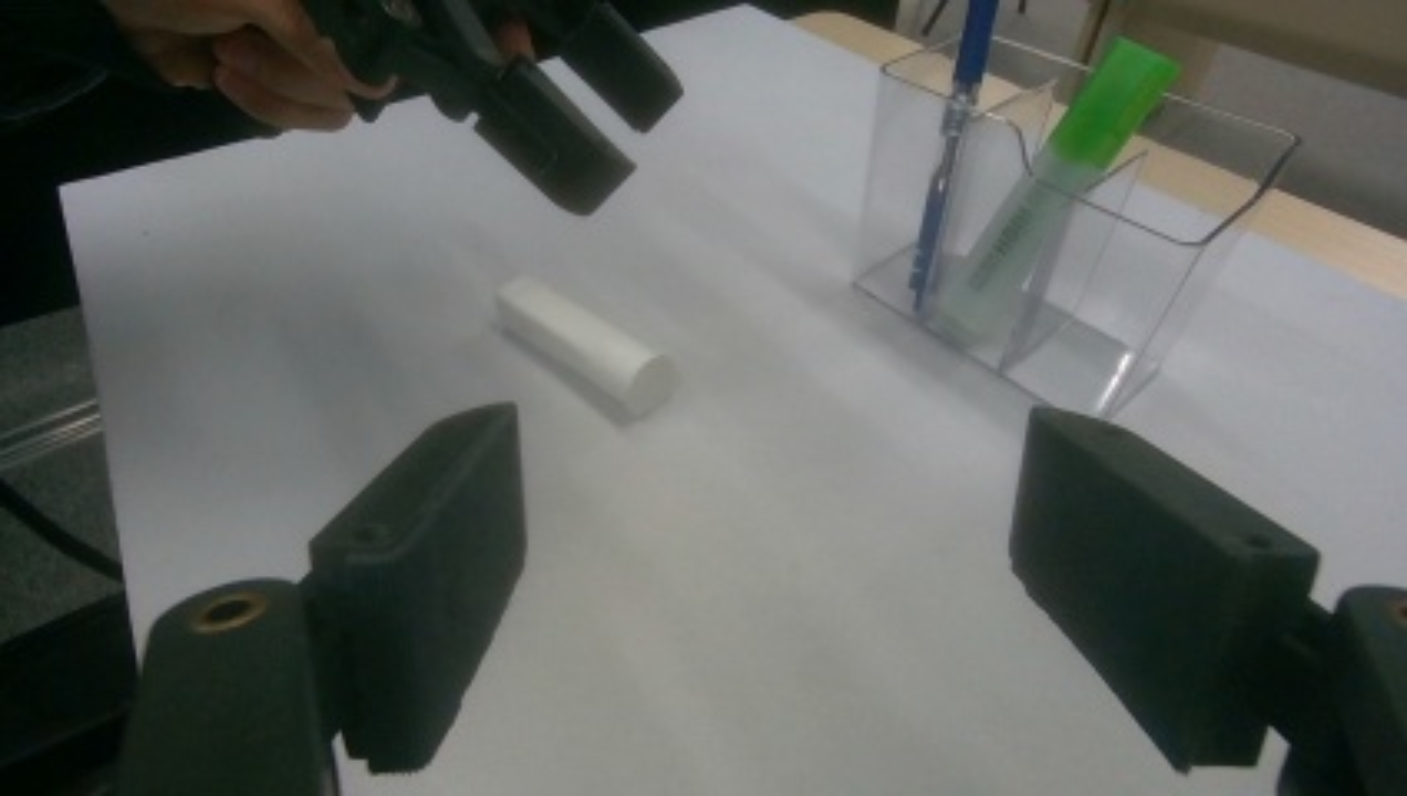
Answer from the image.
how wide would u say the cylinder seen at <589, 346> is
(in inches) Close to 0.9 in.
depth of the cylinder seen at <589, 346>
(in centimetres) About 28.6 cm.
